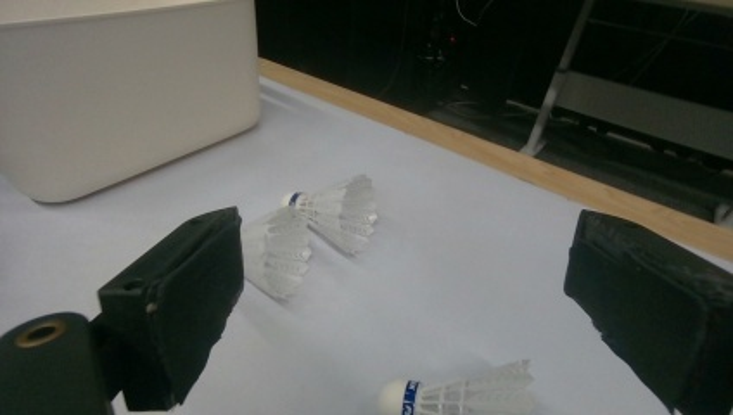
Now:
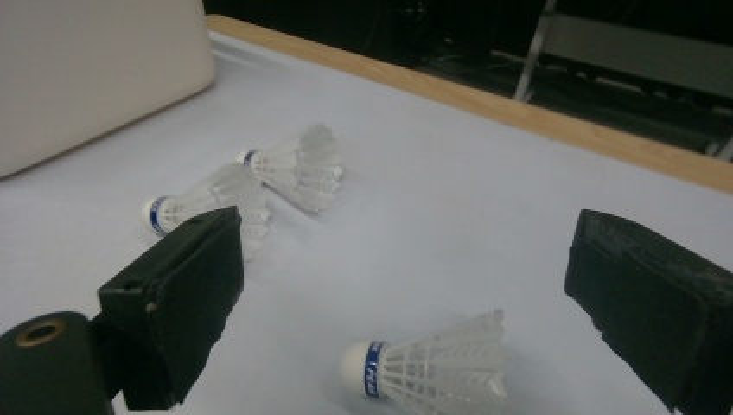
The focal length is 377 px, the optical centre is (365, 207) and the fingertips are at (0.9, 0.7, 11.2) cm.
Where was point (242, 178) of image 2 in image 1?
[289, 219]
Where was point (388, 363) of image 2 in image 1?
[424, 402]
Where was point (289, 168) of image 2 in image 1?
[334, 213]
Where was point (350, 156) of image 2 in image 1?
[383, 203]
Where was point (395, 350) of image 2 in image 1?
[429, 390]
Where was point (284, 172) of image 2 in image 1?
[327, 216]
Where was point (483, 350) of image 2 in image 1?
[514, 395]
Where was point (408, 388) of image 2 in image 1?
out of view
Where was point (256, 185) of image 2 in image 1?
[302, 226]
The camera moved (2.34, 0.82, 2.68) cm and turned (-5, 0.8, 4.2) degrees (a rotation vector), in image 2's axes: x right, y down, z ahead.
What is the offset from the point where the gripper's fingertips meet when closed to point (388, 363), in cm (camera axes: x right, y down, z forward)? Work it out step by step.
In image 1: (424, 402)
Lens distortion: small
Corrected for the turn = (424, 402) rotated by (5, -0.8, -4.2) degrees = (429, 357)
Disparity in x = 429 - 388 = 41 px
Pixels from centre = 429 - 365 = 64 px
Depth = (focal length * move right - pixels from centre * move ahead) / disparity = (377 * 2.34 - 64 * 2.68) / 41 = (882.18 - 171.52) / 41 = 710.66 / 41 = 17.3 cm
Right of the camera = (x - centre x) * depth / focal length = (388 - 365) * 17.3 / 377 = 1.1 cm
Down from the camera = (y - centre y) * depth / focal length = (363 - 207) * 17.3 / 377 = 7.2 cm
From the fingertips = (right, down, depth) - fingertips = (1.1, 7.2, 17.3) - (0.9, 0.7, 11.2) = (0.2, 6.5, 6.1) cm
Between the fingers? no
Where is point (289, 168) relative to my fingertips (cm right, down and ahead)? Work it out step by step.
In image 1: (334, 213)
Lens distortion: small
Corrected for the turn = (334, 213) rotated by (5, -0.8, -4.2) degrees = (328, 183)
Disparity in x = 328 - 289 = 39 px
Pixels from centre = 328 - 365 = -37 px
Depth = (focal length * move right - pixels from centre * move ahead) / disparity = (377 * 2.34 - (-37) * 2.68) / 39 = (882.18 - (-99.16)) / 39 = 981.34 / 39 = 25.2 cm
Right of the camera = (x - centre x) * depth / focal length = (289 - 365) * 25.2 / 377 = -5.1 cm
Down from the camera = (y - centre y) * depth / focal length = (168 - 207) * 25.2 / 377 = -2.6 cm
From the fingertips = (right, down, depth) - fingertips = (-5.1, -2.6, 25.2) - (0.9, 0.7, 11.2) = (-6.0, -3.3, 14.0) cm
Between the fingers? no
